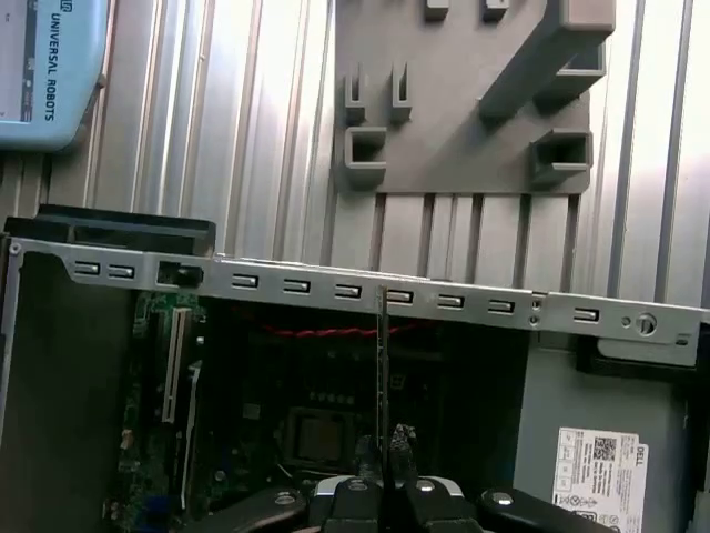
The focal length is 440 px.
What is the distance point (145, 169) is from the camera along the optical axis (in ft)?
1.17

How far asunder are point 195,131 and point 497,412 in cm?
30.6

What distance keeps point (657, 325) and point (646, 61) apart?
28.4 cm

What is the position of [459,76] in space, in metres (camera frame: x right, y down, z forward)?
(0.086, -0.158, 0.352)

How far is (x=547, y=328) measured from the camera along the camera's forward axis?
0.19 metres

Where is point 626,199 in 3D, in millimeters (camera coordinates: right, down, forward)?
(225, -60, 359)

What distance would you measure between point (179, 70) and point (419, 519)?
1.236 feet

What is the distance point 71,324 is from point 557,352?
27.4 cm

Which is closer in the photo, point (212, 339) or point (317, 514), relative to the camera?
point (317, 514)

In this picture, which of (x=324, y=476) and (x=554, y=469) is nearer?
(x=554, y=469)

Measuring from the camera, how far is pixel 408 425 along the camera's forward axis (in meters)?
0.33

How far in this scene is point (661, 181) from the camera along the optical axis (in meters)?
0.36

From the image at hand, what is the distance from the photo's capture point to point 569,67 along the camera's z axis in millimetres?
343

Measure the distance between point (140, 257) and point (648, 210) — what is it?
1.241ft

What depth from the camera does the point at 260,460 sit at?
13.39 inches

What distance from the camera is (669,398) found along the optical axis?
0.661ft

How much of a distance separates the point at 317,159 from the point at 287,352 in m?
0.16

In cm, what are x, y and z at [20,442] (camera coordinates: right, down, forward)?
(-17.2, 8.8, 22.5)

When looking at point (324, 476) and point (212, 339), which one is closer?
point (212, 339)

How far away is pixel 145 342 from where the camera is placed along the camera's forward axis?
1.109 ft

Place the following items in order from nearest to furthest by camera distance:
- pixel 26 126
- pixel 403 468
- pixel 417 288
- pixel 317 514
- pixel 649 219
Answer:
pixel 317 514 → pixel 403 468 → pixel 417 288 → pixel 26 126 → pixel 649 219

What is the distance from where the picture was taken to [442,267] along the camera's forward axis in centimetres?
35.8

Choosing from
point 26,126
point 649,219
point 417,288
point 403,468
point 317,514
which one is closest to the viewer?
point 317,514
